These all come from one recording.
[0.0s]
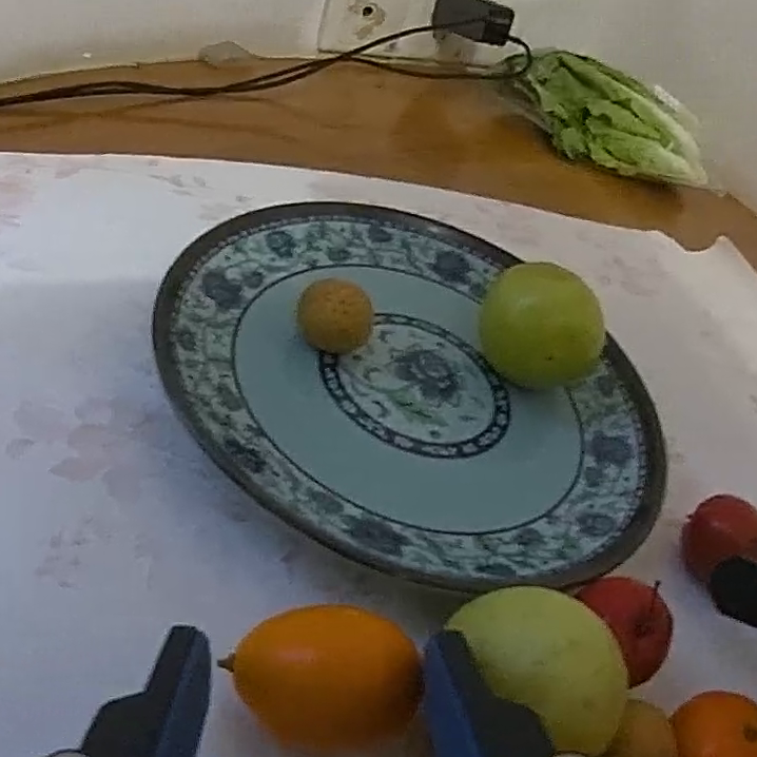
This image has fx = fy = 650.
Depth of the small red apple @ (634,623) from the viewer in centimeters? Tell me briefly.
The small red apple @ (634,623) sits 14.2 centimeters from the camera.
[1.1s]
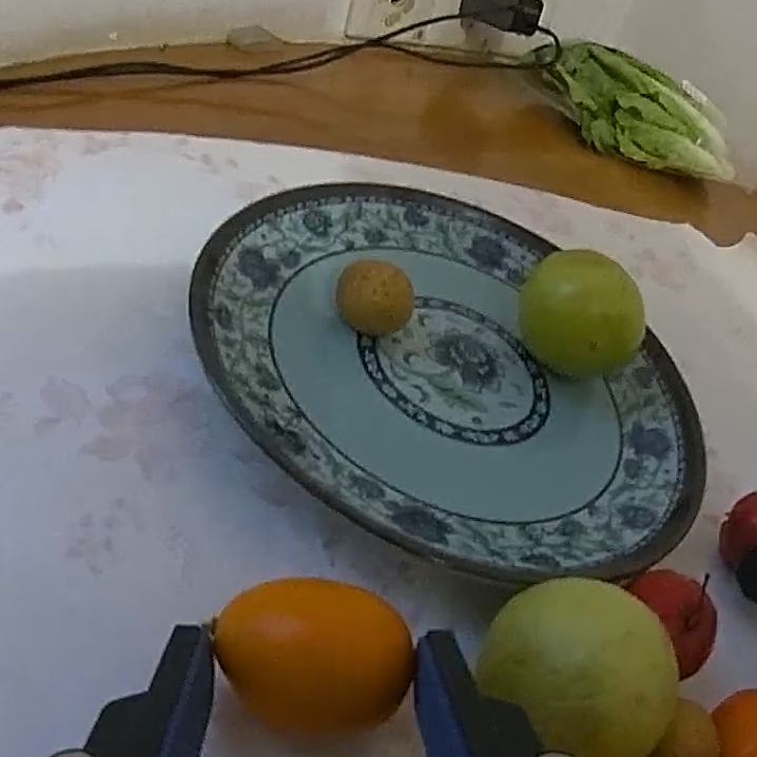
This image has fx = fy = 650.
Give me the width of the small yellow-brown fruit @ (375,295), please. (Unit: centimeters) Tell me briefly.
Measured across, the small yellow-brown fruit @ (375,295) comes to 2.5 centimeters.
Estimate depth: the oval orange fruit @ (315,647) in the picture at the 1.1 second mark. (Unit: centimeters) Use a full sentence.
From the look of it, the oval orange fruit @ (315,647) in the picture at the 1.1 second mark is 10.9 centimeters from the camera.
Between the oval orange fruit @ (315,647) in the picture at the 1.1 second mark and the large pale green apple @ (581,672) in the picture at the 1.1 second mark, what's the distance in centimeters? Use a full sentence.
As the crow flies, the oval orange fruit @ (315,647) in the picture at the 1.1 second mark to the large pale green apple @ (581,672) in the picture at the 1.1 second mark is 5.0 centimeters.
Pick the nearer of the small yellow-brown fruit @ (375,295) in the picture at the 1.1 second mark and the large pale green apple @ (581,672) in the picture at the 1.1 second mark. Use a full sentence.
Between the small yellow-brown fruit @ (375,295) in the picture at the 1.1 second mark and the large pale green apple @ (581,672) in the picture at the 1.1 second mark, the one more in the foreground is the large pale green apple.
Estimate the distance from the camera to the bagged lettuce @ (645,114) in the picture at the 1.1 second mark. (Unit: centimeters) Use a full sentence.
The estimated depth of the bagged lettuce @ (645,114) in the picture at the 1.1 second mark from the camera is 42.1 centimeters.
